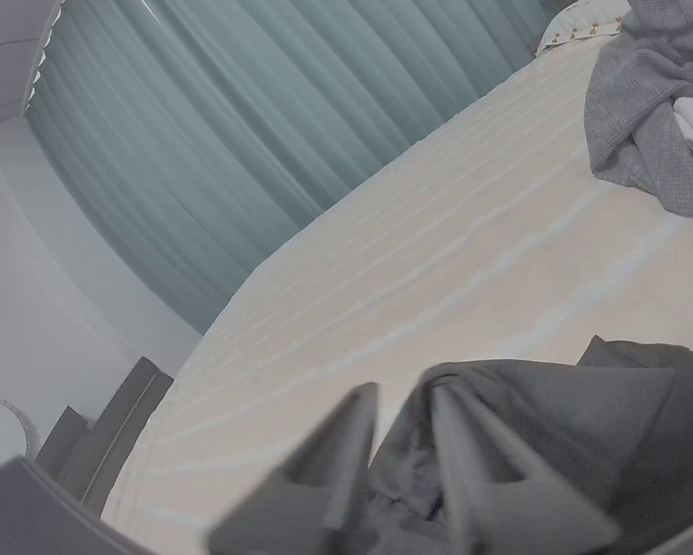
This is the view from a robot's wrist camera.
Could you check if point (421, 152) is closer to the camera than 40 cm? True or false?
false
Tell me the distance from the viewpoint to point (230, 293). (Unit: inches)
About 77 in from the camera.
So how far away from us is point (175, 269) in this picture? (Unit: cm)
About 193 cm.
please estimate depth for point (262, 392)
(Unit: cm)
I'd say 36 cm.
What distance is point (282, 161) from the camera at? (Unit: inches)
It's 52 in away.
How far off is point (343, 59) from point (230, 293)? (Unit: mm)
roughly 1628 mm
